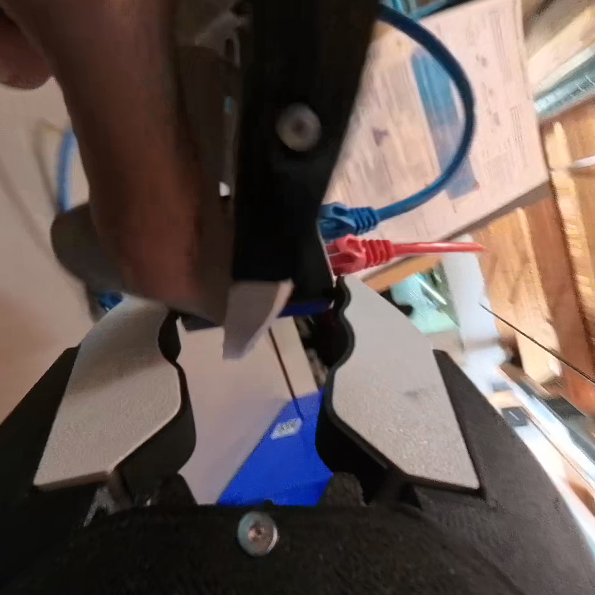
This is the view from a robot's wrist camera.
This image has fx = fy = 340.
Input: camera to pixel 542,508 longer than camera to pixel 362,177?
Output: no
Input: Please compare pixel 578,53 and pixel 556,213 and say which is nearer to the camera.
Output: pixel 578,53
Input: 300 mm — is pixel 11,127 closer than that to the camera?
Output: yes
